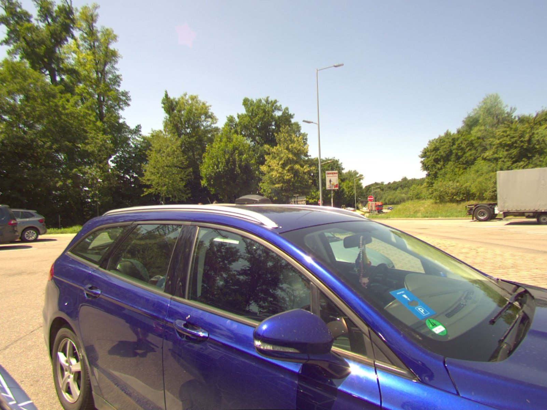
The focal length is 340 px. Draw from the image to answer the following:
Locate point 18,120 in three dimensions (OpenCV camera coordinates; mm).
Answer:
(-19161, -6216, 25311)

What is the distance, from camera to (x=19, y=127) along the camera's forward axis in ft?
83.0

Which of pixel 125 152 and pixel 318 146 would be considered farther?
pixel 125 152

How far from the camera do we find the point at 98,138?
29.9 m

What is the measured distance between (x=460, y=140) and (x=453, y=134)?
4.40m

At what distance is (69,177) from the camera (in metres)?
28.2

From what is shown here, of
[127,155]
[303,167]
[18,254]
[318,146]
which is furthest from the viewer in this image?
[127,155]

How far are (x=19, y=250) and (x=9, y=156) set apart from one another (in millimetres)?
14554

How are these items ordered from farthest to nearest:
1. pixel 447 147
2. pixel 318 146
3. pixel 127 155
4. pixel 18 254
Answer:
pixel 447 147 → pixel 127 155 → pixel 318 146 → pixel 18 254

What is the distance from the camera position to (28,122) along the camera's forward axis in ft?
97.0

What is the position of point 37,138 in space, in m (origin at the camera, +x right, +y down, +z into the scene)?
(-18.86, -5.18, 26.95)

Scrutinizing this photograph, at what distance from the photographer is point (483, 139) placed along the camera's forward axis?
156 feet

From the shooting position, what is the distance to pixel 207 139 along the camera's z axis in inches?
2002

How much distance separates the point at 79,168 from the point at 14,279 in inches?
842

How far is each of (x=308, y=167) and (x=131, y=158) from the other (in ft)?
76.9

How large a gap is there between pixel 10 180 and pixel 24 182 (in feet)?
7.66

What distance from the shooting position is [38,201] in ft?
87.0

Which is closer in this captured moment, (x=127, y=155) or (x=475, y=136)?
(x=127, y=155)

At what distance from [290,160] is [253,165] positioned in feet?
38.0

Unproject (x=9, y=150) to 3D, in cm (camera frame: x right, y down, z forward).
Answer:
(-1850, -374, 2354)

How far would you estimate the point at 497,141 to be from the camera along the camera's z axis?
125 feet

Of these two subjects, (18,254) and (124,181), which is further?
(124,181)

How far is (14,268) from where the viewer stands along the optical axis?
8581mm
